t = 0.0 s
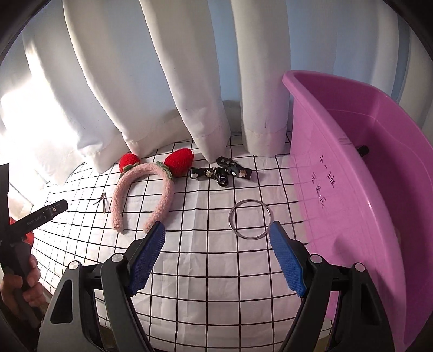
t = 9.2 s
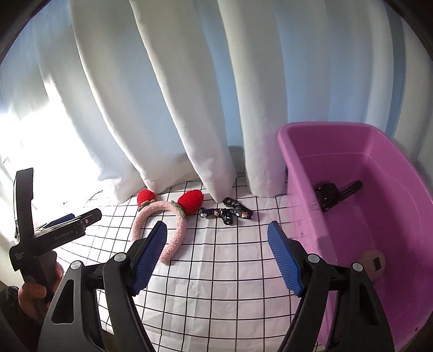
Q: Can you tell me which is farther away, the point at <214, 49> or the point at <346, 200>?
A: point at <346, 200>
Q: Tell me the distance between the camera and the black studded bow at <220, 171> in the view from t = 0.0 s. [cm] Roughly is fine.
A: 30
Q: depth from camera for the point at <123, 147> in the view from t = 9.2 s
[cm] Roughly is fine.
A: 32
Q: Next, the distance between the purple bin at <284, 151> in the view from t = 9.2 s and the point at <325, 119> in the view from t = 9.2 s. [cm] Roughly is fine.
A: 16
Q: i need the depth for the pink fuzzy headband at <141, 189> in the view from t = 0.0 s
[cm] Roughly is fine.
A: 33
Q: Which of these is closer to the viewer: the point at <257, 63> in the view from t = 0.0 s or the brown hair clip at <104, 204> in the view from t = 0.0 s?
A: point at <257, 63> in the view from t = 0.0 s
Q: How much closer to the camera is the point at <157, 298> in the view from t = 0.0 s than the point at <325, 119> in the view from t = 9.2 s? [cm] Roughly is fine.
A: 6
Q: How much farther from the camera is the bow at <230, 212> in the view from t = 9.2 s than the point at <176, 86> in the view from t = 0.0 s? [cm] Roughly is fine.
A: 14
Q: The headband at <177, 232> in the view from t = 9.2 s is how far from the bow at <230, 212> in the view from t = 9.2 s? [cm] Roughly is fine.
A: 12
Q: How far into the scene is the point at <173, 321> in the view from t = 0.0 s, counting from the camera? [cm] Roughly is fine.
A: 18
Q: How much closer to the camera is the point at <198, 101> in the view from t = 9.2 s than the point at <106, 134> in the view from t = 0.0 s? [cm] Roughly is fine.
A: 9
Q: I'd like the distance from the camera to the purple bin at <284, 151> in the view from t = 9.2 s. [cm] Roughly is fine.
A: 21
